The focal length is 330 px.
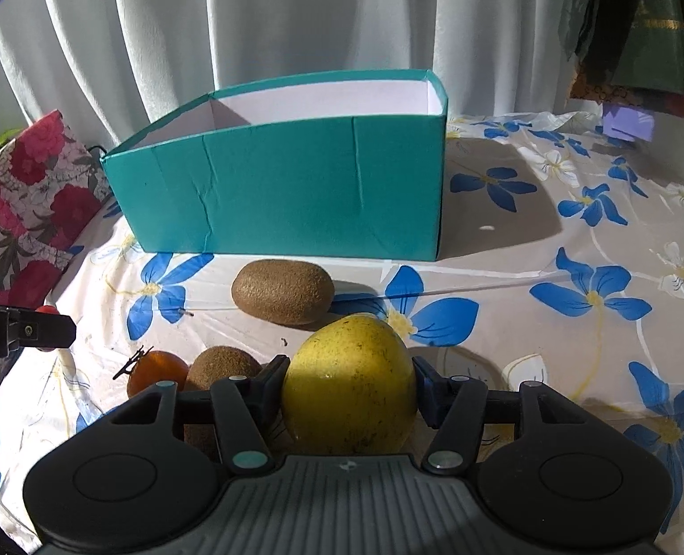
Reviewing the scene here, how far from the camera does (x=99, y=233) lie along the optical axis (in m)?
0.35

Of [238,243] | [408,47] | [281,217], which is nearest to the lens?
[281,217]

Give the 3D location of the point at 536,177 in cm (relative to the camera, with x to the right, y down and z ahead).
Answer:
(22.6, -11.9, 32.7)

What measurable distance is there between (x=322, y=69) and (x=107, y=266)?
413 millimetres

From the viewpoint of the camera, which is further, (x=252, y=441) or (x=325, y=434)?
(x=325, y=434)

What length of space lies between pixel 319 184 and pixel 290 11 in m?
0.37

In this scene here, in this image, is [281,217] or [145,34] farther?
[145,34]

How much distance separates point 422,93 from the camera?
0.33 meters

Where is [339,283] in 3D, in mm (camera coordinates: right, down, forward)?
(-2, 4, 235)

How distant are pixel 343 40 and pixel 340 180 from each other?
365 millimetres

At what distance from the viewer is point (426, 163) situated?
189 mm

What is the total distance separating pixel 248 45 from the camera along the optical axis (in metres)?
0.39

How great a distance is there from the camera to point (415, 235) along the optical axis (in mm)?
227

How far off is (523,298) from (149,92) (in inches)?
22.67

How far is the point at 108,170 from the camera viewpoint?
0.754 feet

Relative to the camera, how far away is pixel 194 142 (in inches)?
7.89

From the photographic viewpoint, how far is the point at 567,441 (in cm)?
5.2

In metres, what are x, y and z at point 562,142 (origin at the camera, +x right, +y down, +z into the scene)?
(0.348, -0.217, 0.411)

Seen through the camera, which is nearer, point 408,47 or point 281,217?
point 281,217

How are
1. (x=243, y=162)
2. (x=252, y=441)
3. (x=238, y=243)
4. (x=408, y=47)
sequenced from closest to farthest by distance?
1. (x=252, y=441)
2. (x=243, y=162)
3. (x=238, y=243)
4. (x=408, y=47)

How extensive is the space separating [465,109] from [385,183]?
0.40m

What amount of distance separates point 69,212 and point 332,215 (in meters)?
0.40

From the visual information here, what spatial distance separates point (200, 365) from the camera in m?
0.15
